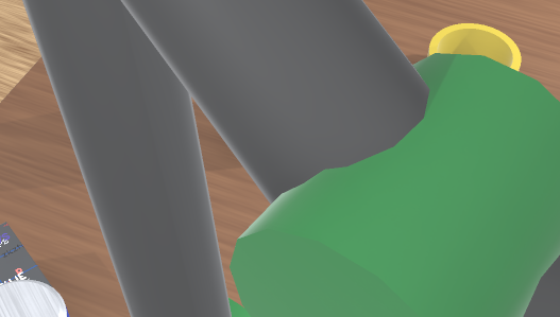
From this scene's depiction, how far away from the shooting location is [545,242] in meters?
0.230

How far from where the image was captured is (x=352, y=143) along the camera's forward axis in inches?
9.05

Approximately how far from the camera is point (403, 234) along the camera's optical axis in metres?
0.208

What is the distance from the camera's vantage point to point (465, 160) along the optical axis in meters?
0.224

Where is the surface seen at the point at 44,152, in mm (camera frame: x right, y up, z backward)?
(-225, 6, -838)

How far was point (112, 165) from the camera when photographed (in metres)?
0.395

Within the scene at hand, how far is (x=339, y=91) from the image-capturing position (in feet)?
0.761

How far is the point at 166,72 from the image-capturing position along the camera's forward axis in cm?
37.1

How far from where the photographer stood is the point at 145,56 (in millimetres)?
357

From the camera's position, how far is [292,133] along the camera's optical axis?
0.234m
